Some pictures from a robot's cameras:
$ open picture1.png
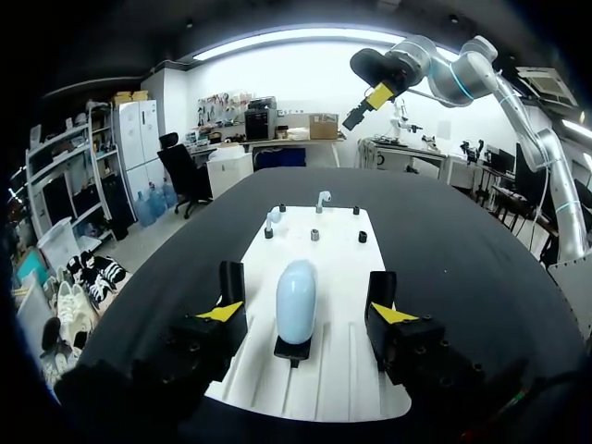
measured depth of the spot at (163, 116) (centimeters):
216.3
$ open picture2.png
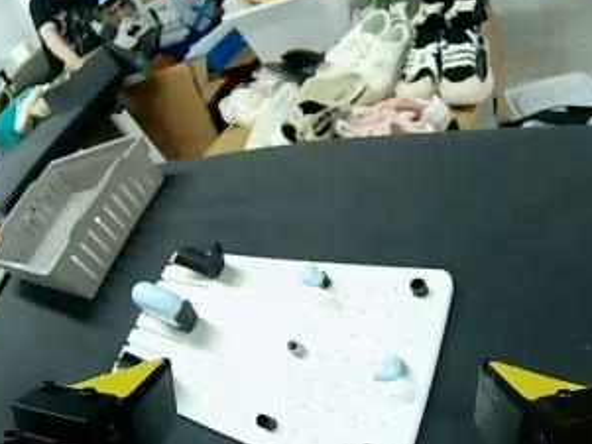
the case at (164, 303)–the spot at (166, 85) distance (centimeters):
150.0
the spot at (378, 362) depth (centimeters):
26.9
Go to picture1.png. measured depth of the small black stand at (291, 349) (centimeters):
10.0
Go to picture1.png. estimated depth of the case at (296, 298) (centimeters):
10.3
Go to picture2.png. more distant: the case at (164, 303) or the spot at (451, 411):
case at (164, 303)
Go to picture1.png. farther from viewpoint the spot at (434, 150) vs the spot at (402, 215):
spot at (434, 150)
